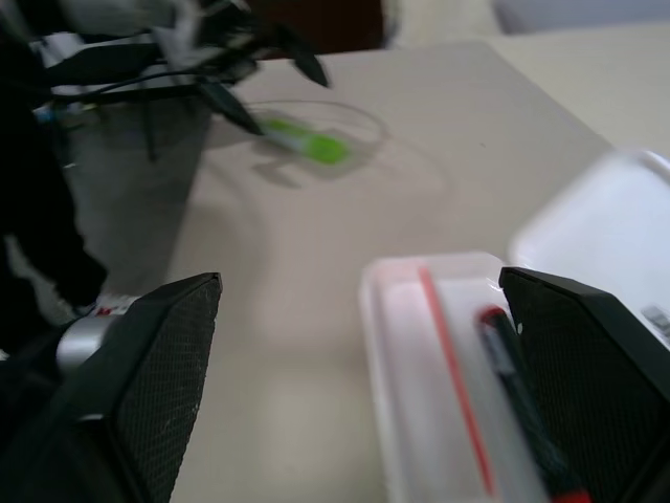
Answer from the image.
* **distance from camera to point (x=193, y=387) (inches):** 3.1
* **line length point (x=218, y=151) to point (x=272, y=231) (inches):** 5.3
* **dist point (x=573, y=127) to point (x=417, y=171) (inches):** 6.5
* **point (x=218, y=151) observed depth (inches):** 15.3
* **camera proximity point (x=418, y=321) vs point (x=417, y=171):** point (x=418, y=321)
